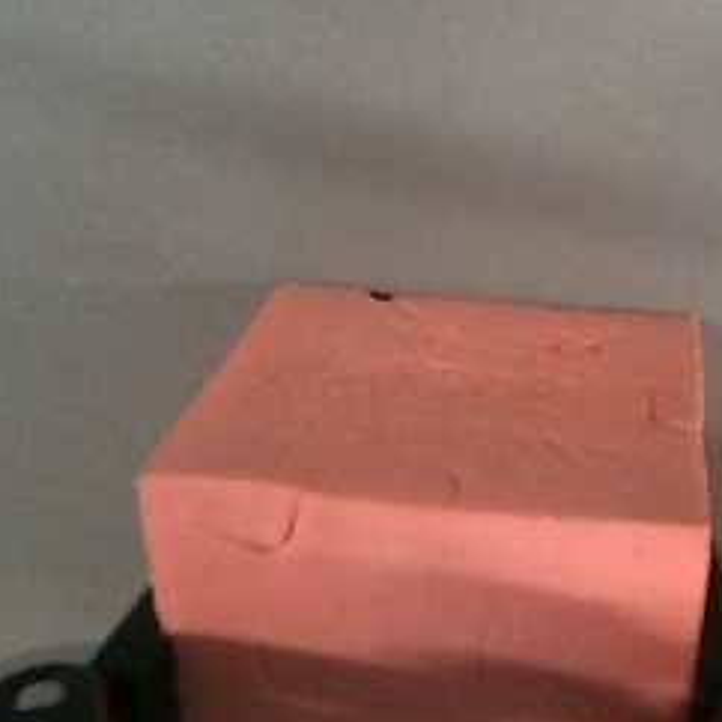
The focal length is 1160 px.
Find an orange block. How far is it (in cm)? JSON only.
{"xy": [431, 526], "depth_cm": 12.0}
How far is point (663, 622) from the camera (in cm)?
12.1
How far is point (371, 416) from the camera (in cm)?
13.6
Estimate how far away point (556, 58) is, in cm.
15.8
